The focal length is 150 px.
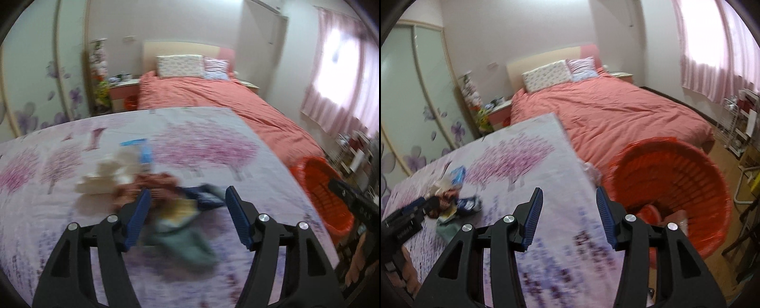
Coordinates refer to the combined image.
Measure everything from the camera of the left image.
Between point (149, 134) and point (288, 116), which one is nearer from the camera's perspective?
point (149, 134)

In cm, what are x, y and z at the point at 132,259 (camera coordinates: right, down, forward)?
(-7.2, 12.9, 13.9)

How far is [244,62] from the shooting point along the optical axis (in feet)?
7.047

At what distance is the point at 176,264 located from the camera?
0.467ft

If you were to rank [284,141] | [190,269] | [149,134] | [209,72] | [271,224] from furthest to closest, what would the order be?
1. [209,72]
2. [284,141]
3. [149,134]
4. [190,269]
5. [271,224]

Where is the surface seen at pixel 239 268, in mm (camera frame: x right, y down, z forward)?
(65, 147, 140)

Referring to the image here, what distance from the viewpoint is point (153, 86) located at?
4.569 ft

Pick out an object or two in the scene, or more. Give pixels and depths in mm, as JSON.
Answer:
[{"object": "floral tablecloth", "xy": [201, 147], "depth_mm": 318}]

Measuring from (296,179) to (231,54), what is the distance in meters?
2.440

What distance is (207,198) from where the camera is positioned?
17.7 centimetres

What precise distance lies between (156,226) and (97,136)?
28.8cm

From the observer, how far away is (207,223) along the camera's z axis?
0.191 meters

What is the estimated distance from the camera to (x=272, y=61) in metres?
2.214

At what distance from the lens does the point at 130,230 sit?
6.9 cm

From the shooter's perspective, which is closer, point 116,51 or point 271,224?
point 271,224

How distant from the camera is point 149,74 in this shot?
1.652 m

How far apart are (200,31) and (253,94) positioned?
4.190ft

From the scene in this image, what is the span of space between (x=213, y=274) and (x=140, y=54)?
232.8 centimetres
